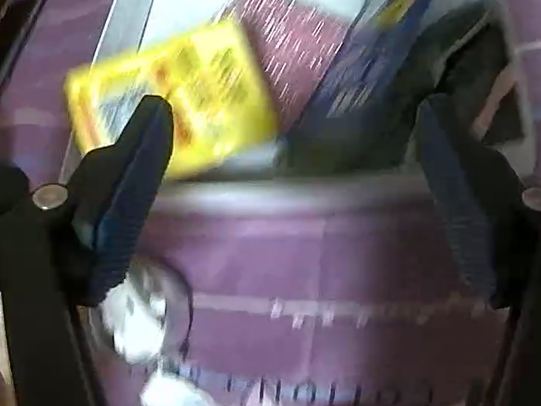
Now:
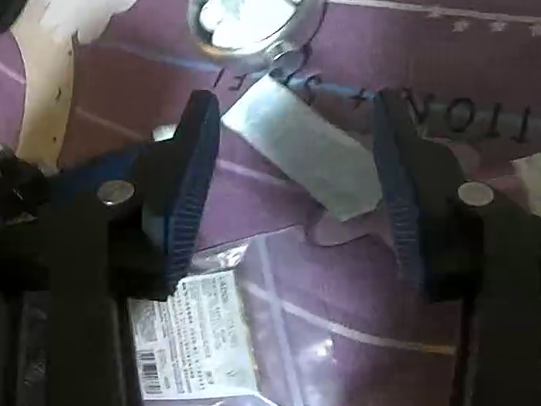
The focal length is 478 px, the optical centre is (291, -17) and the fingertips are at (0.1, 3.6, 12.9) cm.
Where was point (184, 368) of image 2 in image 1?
out of view
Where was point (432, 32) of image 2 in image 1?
[276, 326]
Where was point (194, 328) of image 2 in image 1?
out of view
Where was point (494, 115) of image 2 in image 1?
[331, 394]
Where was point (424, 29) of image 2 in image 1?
[270, 324]
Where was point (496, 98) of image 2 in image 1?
[333, 377]
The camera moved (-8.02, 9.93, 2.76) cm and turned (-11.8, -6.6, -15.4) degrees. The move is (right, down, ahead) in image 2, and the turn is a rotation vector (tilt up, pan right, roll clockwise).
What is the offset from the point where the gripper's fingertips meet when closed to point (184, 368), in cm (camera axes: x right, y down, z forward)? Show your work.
In image 1: out of view, so can't triangulate
Depth by eye ≈ 12.9 cm
Right of the camera ≈ -3.9 cm
Down from the camera ≈ 14.1 cm
From the fingertips = (right, down, depth) - fingertips = (-3.9, 14.1, 12.9) - (0.1, 3.6, 12.9) = (-4.0, 10.5, 0.0) cm
Is that point where the fingertips would close? no
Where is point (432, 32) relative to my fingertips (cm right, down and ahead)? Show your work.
In image 1: (276, 326)
Lens distortion: too large to triangulate
Depth by eye ≈ 18.9 cm
Right of the camera = (x - centre x) * depth / focal length = (432 - 291) * 18.9 / 478 = 5.6 cm
Down from the camera = (y - centre y) * depth / focal length = (32 - (-17)) * 18.9 / 478 = 1.9 cm
From the fingertips = (right, down, depth) - fingertips = (5.6, 1.9, 18.9) - (0.1, 3.6, 12.9) = (5.5, -1.7, 6.0) cm
Is that point where the fingertips would close? no
